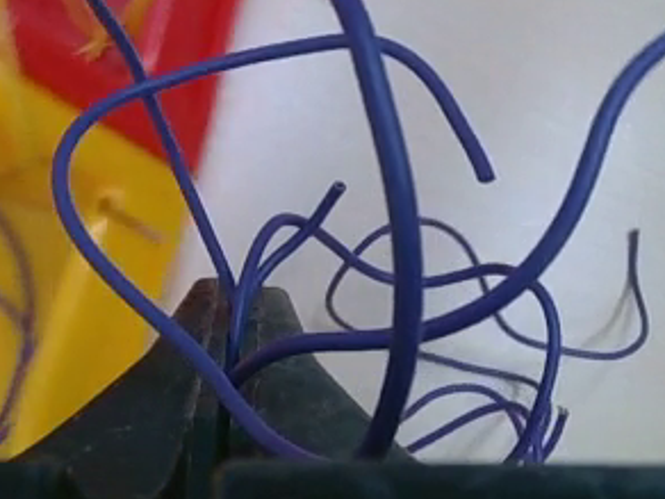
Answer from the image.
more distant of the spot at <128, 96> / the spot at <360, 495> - The spot at <128, 96>
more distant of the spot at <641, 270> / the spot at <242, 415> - The spot at <641, 270>
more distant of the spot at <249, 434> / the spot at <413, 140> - The spot at <413, 140>
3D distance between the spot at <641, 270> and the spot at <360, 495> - 9.6 inches
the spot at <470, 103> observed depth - 10.3 inches
